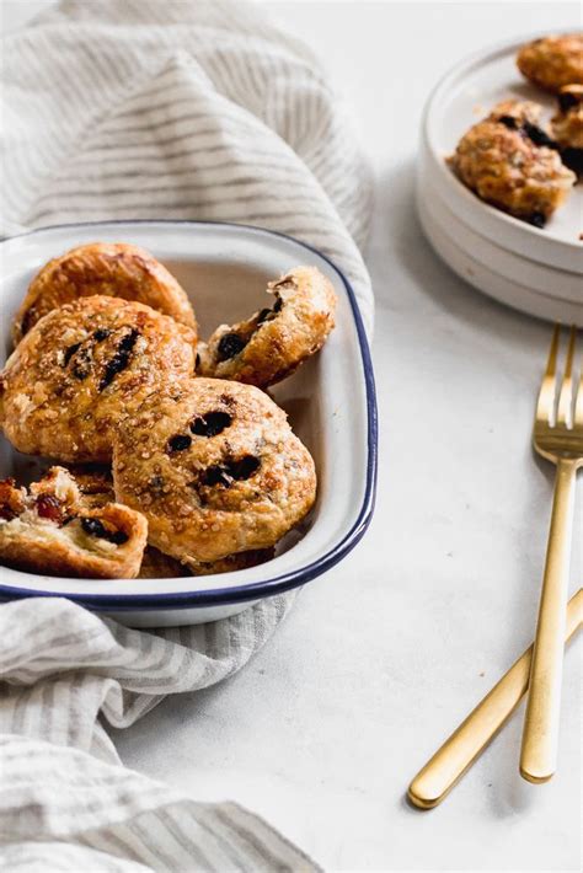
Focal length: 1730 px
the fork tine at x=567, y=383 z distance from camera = 0.691 meters
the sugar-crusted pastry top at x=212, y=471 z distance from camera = 0.556 meters
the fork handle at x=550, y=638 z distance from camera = 0.580 meters
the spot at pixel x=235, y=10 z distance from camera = 0.828 meters
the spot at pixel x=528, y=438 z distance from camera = 0.680 meters
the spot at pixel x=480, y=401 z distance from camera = 0.700 meters
